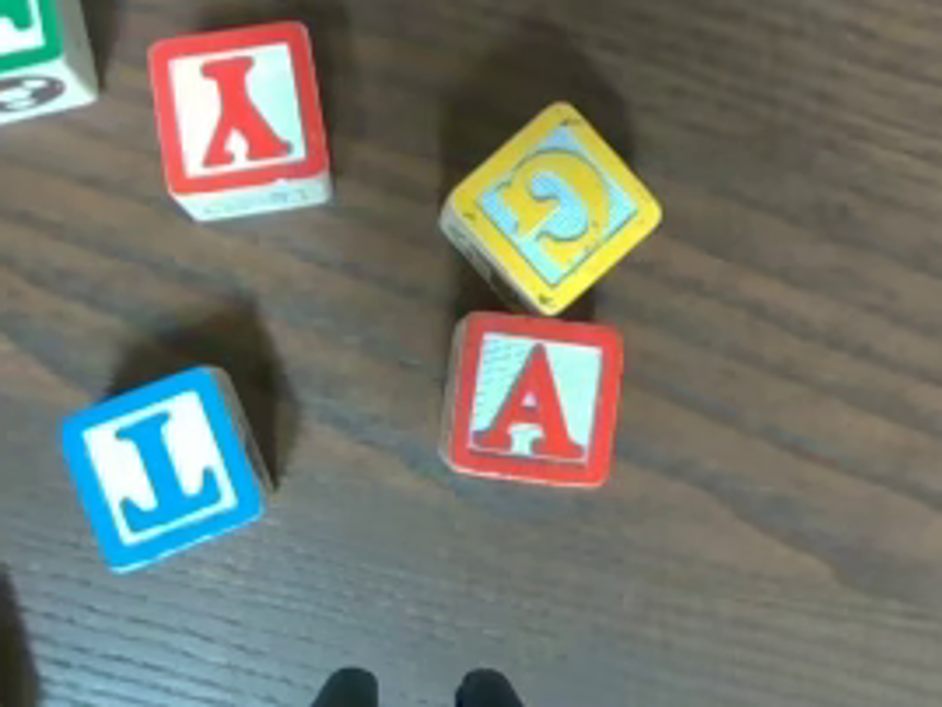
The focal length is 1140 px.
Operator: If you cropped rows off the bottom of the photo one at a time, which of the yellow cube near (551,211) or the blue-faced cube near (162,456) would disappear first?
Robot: The blue-faced cube.
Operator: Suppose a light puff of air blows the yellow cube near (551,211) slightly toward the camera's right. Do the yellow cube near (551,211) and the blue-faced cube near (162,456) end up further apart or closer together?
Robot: Further apart.
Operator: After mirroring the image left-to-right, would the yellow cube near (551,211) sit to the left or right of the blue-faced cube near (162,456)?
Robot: Left.
